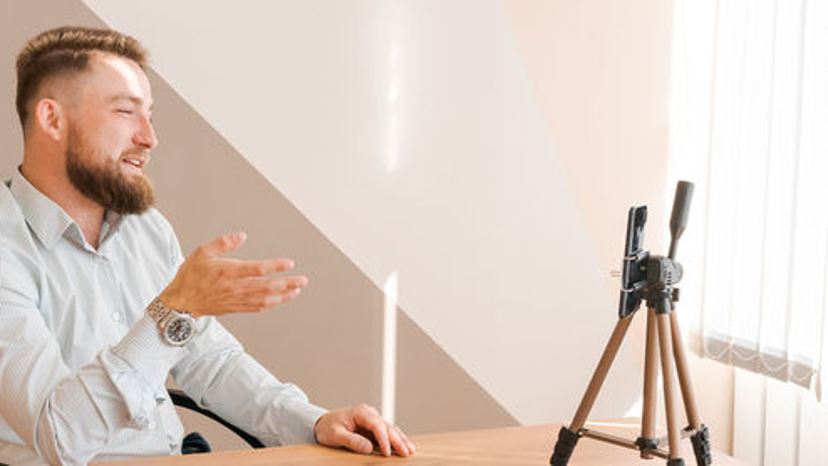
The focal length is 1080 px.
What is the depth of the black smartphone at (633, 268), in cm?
154.9
